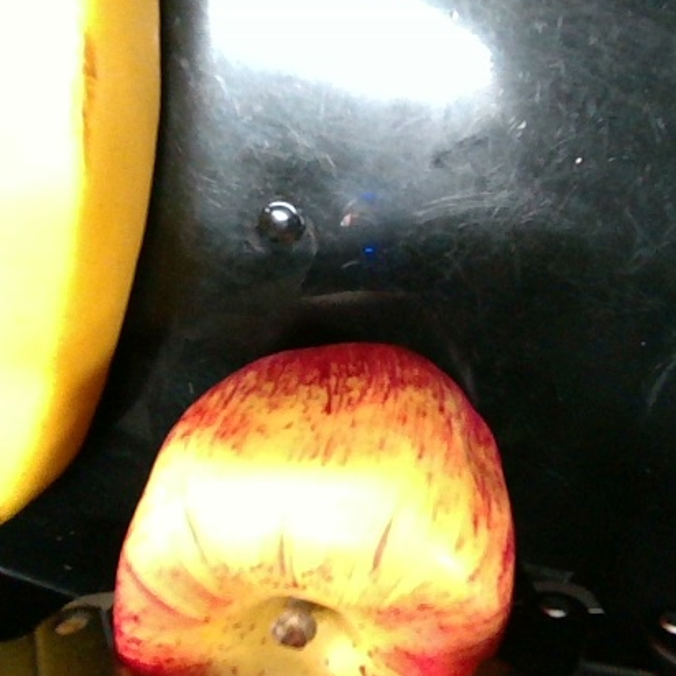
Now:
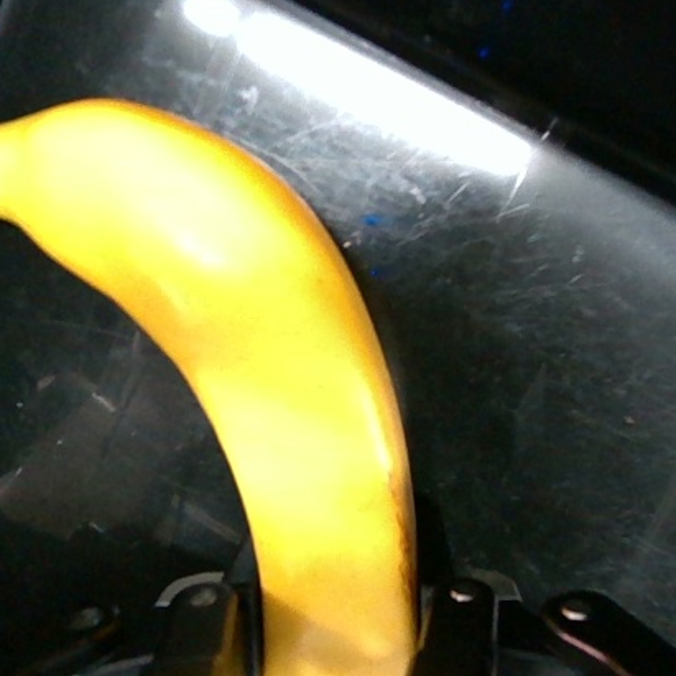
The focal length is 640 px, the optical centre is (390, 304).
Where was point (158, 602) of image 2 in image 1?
on the gripper
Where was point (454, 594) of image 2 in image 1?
on the gripper
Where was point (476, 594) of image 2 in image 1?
on the gripper
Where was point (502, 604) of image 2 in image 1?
on the gripper
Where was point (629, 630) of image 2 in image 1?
on the gripper
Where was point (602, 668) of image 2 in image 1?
on the gripper
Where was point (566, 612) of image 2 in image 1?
on the gripper
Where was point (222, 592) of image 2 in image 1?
on the gripper
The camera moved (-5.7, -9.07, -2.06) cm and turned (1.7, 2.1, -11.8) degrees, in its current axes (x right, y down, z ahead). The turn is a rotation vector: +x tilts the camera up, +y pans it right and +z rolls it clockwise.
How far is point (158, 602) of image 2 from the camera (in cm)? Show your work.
In image 1: it moves with the camera, so can't triangulate
Depth by eye ≈ 11.9 cm
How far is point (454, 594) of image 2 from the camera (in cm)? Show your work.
In image 1: it moves with the camera, so can't triangulate
Depth by eye ≈ 11.6 cm
